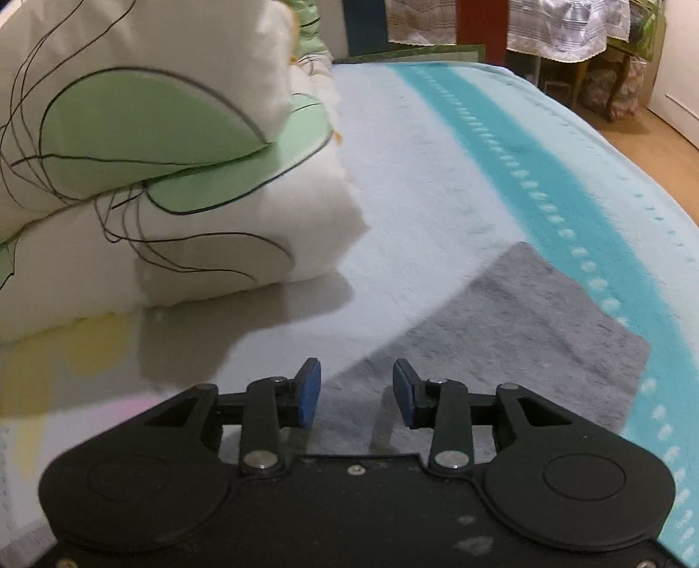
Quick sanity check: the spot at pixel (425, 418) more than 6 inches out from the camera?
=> no
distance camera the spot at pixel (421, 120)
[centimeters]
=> approximately 35.5 centimeters
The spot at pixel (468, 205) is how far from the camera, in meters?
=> approximately 0.262 meters
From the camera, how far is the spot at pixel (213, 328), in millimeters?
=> approximately 211 millimeters
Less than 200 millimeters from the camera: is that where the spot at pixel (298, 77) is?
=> no
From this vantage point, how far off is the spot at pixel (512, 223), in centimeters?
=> approximately 24.7 centimeters
